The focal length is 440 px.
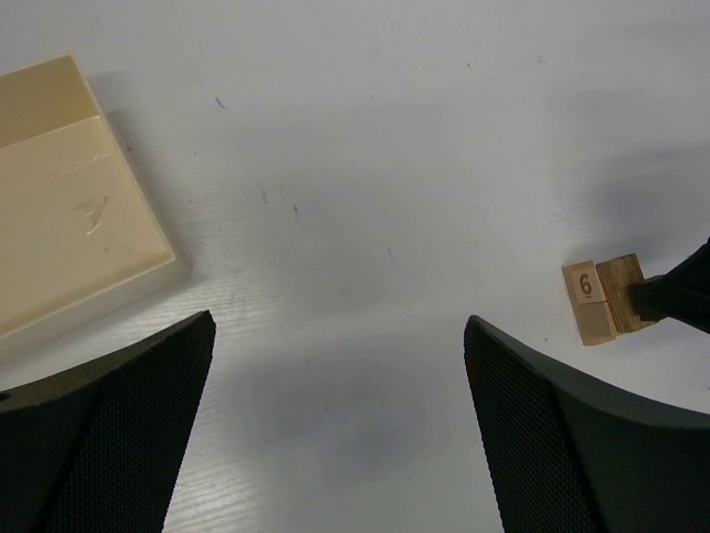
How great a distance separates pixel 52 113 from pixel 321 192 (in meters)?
0.203

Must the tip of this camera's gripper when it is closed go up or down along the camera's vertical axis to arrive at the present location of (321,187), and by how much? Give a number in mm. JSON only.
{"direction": "up", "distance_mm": 87}

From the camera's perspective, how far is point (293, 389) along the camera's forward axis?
1.101ft

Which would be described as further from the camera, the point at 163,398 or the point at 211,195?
the point at 211,195

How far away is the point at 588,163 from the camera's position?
430 millimetres

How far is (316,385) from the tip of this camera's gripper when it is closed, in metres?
0.205

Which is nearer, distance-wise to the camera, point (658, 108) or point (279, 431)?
point (279, 431)

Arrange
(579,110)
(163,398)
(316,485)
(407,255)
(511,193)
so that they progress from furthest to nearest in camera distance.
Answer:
(579,110)
(511,193)
(407,255)
(316,485)
(163,398)

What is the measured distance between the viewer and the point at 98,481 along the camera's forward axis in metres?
0.083

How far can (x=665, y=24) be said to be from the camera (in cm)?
48.3

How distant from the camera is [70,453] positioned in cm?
7.5

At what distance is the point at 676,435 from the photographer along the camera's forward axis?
5.1cm

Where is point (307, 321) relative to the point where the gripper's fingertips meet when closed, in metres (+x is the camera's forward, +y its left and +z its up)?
(0.197, 0.030, -0.024)

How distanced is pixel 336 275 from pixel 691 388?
362 mm

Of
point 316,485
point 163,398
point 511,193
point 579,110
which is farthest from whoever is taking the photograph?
point 579,110

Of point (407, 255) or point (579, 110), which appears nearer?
point (407, 255)

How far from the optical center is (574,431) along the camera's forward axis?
0.242 feet

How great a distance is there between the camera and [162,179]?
1.114 ft

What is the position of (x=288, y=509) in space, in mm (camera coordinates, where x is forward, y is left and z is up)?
(321, 48, -179)

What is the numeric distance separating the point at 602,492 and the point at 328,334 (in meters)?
0.289

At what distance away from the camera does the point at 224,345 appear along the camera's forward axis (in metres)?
0.330

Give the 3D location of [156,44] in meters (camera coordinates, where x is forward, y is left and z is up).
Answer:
(0.355, 0.162, 0.185)

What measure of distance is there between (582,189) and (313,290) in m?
0.284

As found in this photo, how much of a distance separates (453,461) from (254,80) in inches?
14.13

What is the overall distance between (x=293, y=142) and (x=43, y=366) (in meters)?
0.251

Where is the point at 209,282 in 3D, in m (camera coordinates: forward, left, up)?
(0.335, 0.111, -0.010)

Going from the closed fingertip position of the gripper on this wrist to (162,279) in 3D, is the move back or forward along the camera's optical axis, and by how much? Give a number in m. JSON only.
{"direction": "forward", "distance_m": 0.146}
